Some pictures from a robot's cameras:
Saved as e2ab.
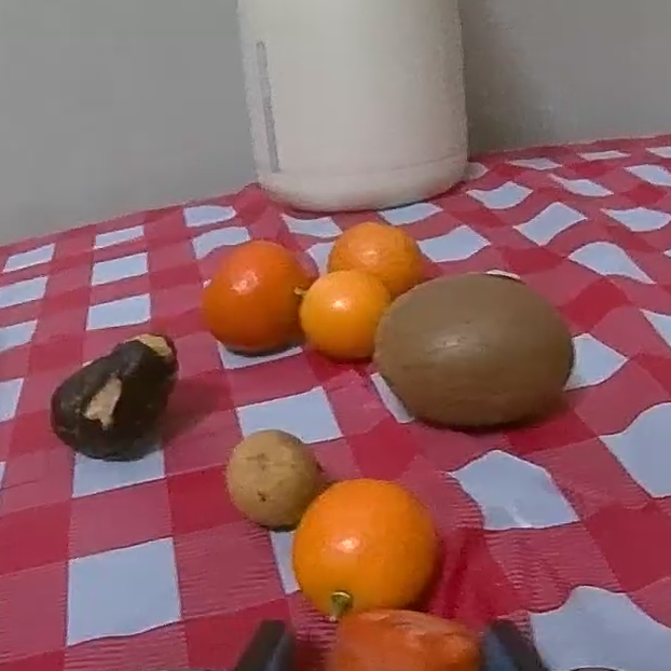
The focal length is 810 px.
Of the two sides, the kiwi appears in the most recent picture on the right.
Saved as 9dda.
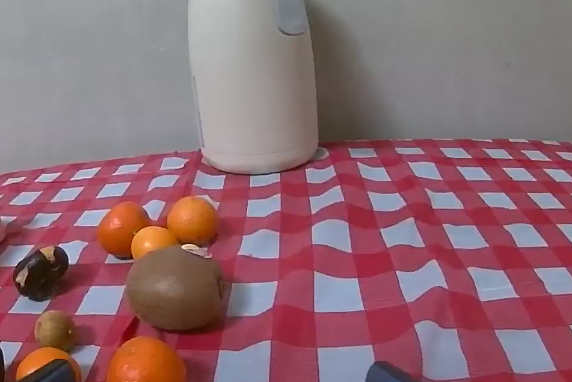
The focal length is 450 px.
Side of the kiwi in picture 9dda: left.
